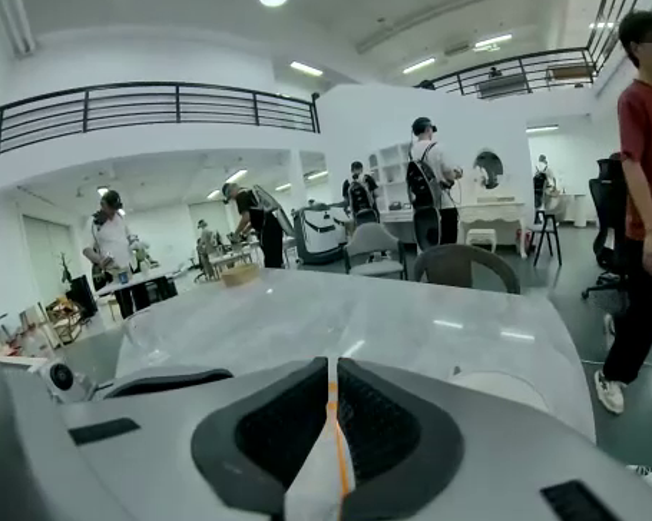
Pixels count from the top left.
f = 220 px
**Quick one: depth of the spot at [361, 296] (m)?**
It's roughly 0.554 metres from the lens.

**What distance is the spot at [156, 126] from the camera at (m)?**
Somewhere near 2.632 metres.

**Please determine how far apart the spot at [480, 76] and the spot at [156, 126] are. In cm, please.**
It's about 655.1 centimetres.

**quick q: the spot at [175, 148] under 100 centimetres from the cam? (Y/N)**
N

